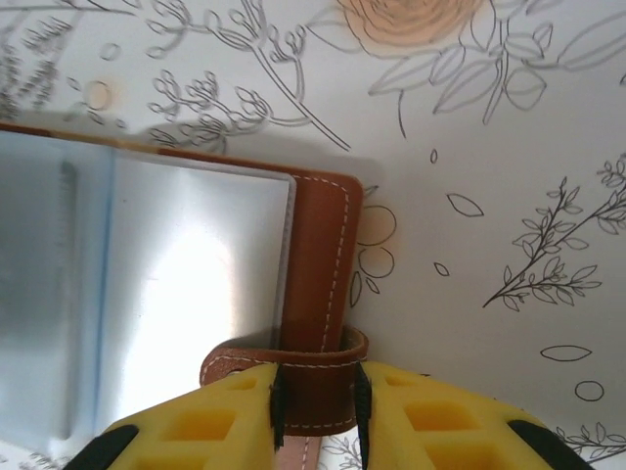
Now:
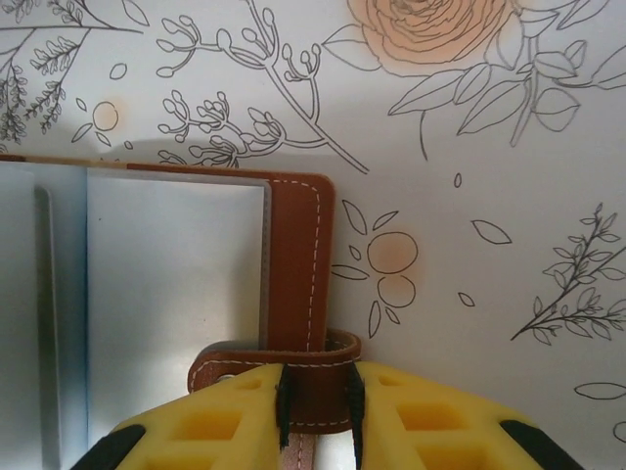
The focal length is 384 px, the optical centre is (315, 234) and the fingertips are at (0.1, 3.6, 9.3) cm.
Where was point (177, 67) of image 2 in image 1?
[167, 47]
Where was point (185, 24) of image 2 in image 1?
[175, 7]
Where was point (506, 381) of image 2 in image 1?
[478, 346]
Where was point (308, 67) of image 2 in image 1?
[293, 48]
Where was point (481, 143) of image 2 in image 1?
[456, 121]
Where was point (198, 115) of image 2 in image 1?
[187, 94]
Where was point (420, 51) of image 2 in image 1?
[399, 34]
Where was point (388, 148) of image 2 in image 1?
[369, 126]
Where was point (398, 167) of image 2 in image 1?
[378, 145]
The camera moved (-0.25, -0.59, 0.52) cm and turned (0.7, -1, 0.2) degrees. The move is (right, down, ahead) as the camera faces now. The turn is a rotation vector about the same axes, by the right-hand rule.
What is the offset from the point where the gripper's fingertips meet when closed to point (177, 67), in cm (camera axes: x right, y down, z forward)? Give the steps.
Match in image 1: (167, 47)
Lens distortion: small
With the camera's turn undone = (167, 47) rotated by (-0.7, 1, -0.2) degrees = (175, 54)
Parallax in y = 54 - 67 = -13 px
Pixels from centre = 54 - 234 = -180 px
Depth = (focal length * move down - pixels from centre * move ahead) / parallax = (384 * (-0.59) - (-180) * 0.52) / (-13) = (-226.56 - (-93.6)) / (-13) = -132.96 / (-13) = 10.2 cm
Right of the camera = (x - centre x) * depth / focal length = (177 - 315) * 10.2 / 384 = -3.7 cm
Down from the camera = (y - centre y) * depth / focal length = (67 - 234) * 10.2 / 384 = -4.4 cm
From the fingertips = (right, down, depth) - fingertips = (-3.7, -4.4, 10.2) - (0.1, 3.6, 9.3) = (-3.8, -8.0, 0.9) cm
Between the fingers? no
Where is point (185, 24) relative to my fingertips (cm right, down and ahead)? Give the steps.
Match in image 1: (175, 7)
Lens distortion: small
With the camera's turn undone = (175, 7) rotated by (-0.7, 1, -0.2) degrees = (183, 15)
Parallax in y = 15 - 24 = -9 px, too small to triangulate
Depth ≈ 10.6 cm
Right of the camera ≈ -3.7 cm
Down from the camera ≈ -5.9 cm
From the fingertips = (right, down, depth) - fingertips = (-3.7, -5.9, 10.6) - (0.1, 3.6, 9.3) = (-3.8, -9.5, 1.3) cm
Between the fingers? no
